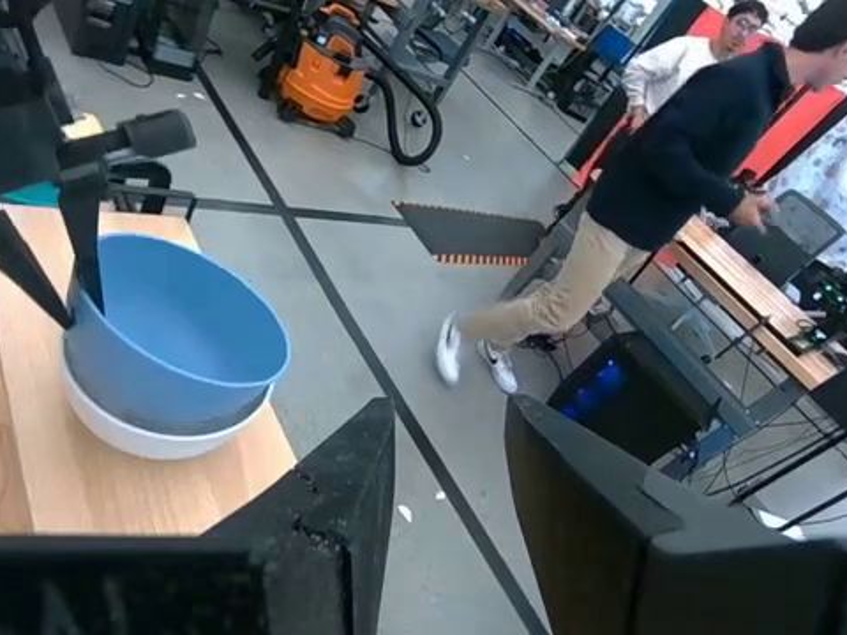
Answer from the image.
fingertips short of the white bowl at (x=145, y=443) after moving the gripper 42 cm forward?
[A] No
[B] Yes
[A]

To land on the white bowl at (x=145, y=443), should the blue bowl at (x=184, y=318) move up or down on screen?
[A] down
[B] up
[A]

Tell me if the fingertips are on the left or right side of the blue bowl at (x=184, y=318) as seen in the image.
[A] left
[B] right
[B]

Tell me if the white bowl at (x=145, y=443) is on the left or right side of the fingertips as seen in the image.
[A] left
[B] right
[A]

Would the gripper fingertips undershoot the blue bowl at (x=184, y=318) given a forward move of 74 cm?
[A] No
[B] Yes
[A]

